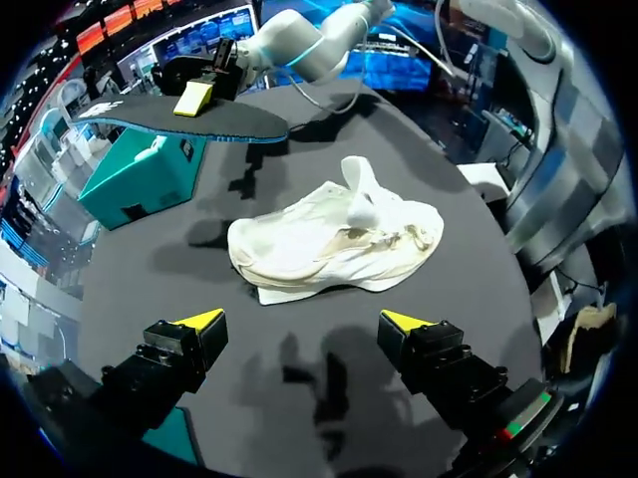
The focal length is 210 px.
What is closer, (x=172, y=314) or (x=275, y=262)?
(x=275, y=262)

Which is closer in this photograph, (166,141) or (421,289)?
(421,289)

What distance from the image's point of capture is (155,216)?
0.376 meters

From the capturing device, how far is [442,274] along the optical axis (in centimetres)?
27.4

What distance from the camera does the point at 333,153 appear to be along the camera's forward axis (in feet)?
1.419

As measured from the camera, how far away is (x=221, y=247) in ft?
1.062

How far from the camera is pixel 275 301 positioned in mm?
263

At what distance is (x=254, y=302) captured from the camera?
0.899ft

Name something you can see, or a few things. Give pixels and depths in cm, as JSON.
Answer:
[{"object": "sneaker", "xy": [329, 239], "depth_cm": 20.0}]

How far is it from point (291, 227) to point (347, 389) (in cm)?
20.8

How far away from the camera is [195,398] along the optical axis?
0.195 m

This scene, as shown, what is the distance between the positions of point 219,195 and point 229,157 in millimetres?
129

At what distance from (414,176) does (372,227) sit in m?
0.264

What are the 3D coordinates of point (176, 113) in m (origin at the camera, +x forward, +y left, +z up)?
(0.127, 0.114, 0.106)

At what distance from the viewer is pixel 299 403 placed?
0.199m

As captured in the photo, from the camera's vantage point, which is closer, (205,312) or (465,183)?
(205,312)

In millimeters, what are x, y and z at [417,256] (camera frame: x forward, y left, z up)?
(245, -133, -23)

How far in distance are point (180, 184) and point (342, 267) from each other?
1.160 feet
